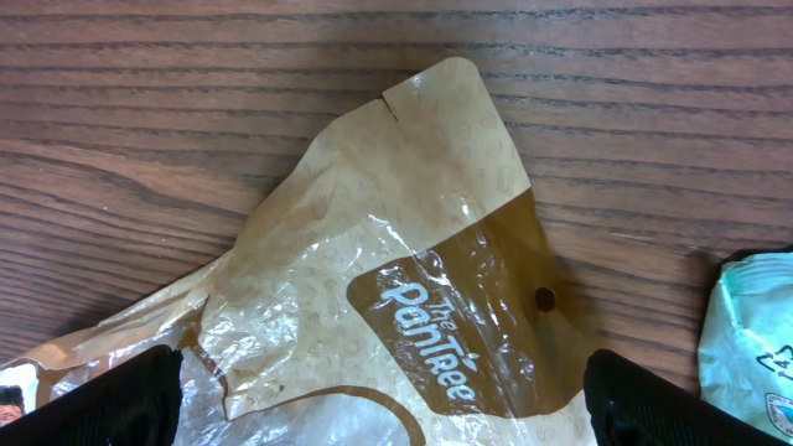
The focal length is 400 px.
**Looking at the image, is the bag at [750, 335] situated on the gripper's left or right?**
right

**Range to the bag at [750, 335] (cm)?**
approximately 11.0 cm

